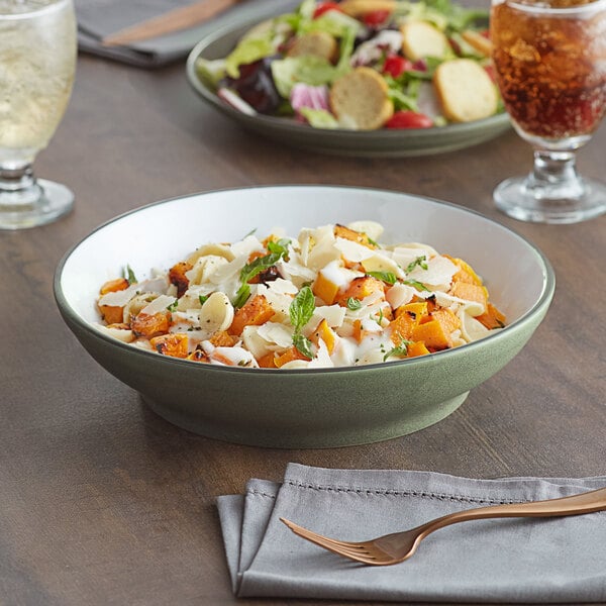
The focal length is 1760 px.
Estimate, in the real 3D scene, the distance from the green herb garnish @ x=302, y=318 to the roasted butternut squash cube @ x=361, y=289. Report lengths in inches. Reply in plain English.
As the crow flies, the green herb garnish @ x=302, y=318 to the roasted butternut squash cube @ x=361, y=289 is 1.4 in.

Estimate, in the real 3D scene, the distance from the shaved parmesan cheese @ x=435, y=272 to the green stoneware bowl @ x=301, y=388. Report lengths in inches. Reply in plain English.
As the crow flies, the shaved parmesan cheese @ x=435, y=272 to the green stoneware bowl @ x=301, y=388 is 4.9 in.

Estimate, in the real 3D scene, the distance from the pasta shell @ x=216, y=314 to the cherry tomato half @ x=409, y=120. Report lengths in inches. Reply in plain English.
As the crow flies, the pasta shell @ x=216, y=314 to the cherry tomato half @ x=409, y=120 is 16.0 in.

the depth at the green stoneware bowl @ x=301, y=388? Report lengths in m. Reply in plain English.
The green stoneware bowl @ x=301, y=388 appears at a camera distance of 0.746 m.

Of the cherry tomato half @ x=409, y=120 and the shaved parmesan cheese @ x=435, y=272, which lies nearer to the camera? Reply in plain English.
Between the cherry tomato half @ x=409, y=120 and the shaved parmesan cheese @ x=435, y=272, the one that comes first in depth is the shaved parmesan cheese.

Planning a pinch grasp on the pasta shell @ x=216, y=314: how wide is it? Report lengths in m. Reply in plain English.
A gripper closing on the pasta shell @ x=216, y=314 needs an opening of about 0.015 m.

